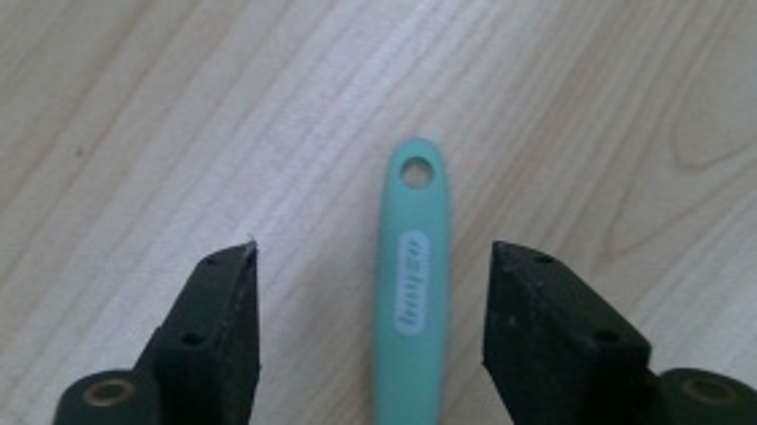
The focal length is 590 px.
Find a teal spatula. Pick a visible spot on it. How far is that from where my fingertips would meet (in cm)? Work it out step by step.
Where the fingertips would meet: pixel (363, 296), depth ≈ 11.4 cm
Teal spatula: pixel (409, 380), depth ≈ 14.0 cm
Forward = object depth − fingertip depth = 14.0 − 11.4 = 2.6 cm
Right of the fingertips ≈ 1.3 cm
Down from the fingertips ≈ 2.2 cm
Straight-line distance = √(forward² + right² + down²) = √(2.6² + 1.3² + 2.2²) = 3.6 cm
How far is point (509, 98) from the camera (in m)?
0.146
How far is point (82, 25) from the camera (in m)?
0.154
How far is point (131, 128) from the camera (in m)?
0.153
